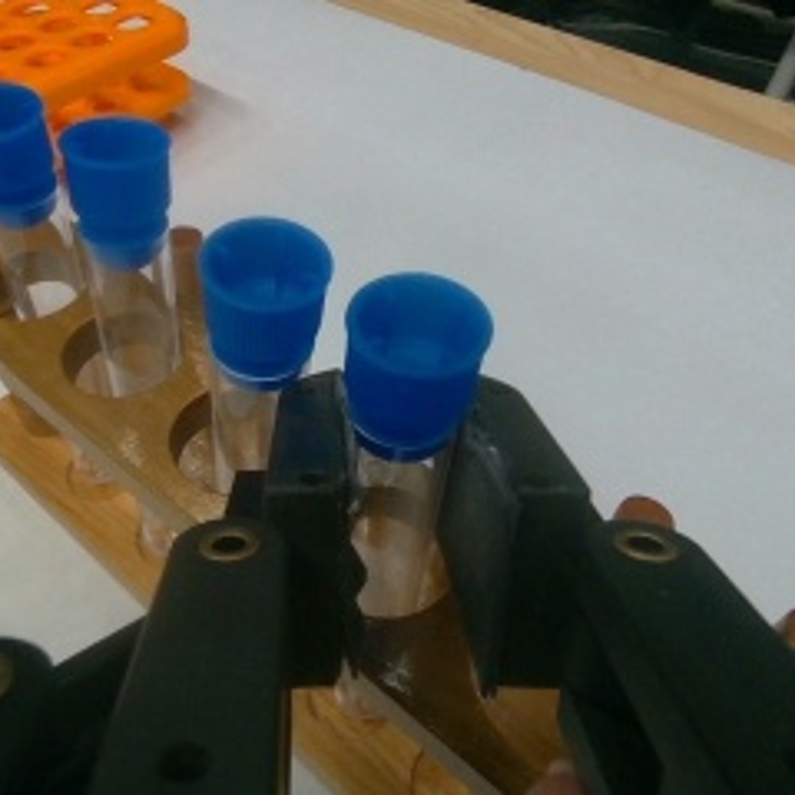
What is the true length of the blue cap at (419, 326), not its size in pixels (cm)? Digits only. 1.8
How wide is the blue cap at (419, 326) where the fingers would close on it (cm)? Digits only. 1.2
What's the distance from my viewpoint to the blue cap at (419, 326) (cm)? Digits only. 7.1
